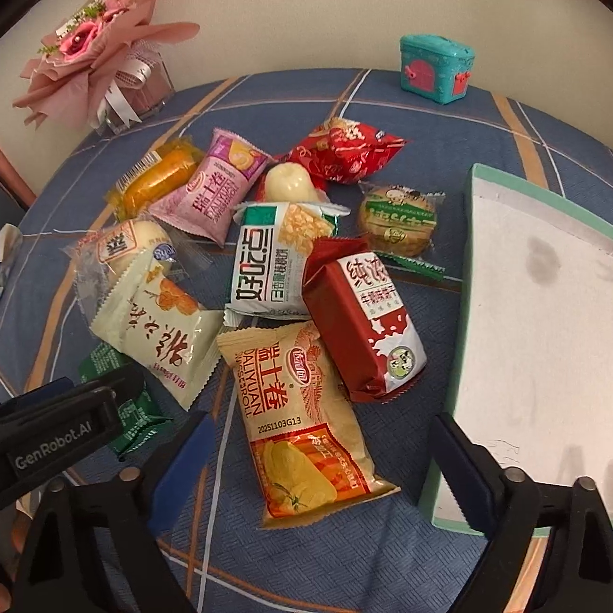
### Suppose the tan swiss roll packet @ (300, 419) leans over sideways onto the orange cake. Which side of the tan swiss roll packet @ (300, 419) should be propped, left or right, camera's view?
Left

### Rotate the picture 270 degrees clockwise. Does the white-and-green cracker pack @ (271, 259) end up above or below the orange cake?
Above

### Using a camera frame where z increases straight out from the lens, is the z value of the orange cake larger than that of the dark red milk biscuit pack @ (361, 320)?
Yes

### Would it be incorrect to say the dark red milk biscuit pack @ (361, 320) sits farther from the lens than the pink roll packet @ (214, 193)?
Yes

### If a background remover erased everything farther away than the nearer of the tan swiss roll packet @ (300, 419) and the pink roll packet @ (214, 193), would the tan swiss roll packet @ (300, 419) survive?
Yes

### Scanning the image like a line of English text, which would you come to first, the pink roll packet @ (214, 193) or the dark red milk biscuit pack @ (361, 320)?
The pink roll packet

